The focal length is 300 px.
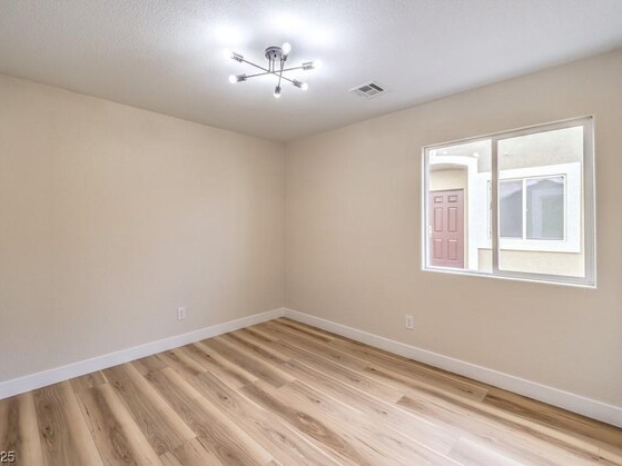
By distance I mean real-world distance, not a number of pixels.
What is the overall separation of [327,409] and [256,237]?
2421 millimetres

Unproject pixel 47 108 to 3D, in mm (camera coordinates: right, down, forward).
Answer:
(-2212, -1046, 2478)

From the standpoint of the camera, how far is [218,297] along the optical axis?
12.0 ft

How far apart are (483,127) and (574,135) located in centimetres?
62

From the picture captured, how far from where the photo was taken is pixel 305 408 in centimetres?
220

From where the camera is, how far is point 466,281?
2.66 metres

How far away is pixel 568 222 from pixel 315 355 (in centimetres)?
248

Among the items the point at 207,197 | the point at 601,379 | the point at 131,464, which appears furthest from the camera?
the point at 207,197

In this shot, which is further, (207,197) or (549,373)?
(207,197)

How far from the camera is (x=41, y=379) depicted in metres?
2.45

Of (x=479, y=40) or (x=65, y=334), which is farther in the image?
(x=65, y=334)

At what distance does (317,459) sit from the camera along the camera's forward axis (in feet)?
5.66

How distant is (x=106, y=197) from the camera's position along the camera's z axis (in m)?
2.80

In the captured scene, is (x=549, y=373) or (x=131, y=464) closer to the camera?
(x=131, y=464)

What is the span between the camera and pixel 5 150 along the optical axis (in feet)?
7.54

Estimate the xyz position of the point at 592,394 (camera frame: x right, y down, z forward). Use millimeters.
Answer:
(1951, 1117, 2086)

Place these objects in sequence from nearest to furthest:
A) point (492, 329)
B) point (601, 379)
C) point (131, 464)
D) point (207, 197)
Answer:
point (131, 464) → point (601, 379) → point (492, 329) → point (207, 197)

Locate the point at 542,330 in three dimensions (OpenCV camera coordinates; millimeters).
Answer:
(1752, 740, 2275)

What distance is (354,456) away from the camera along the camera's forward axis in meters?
1.75

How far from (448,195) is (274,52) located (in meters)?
2.12

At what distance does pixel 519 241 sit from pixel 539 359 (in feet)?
3.03

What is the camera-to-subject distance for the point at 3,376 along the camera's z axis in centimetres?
230

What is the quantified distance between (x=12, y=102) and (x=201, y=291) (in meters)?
2.34
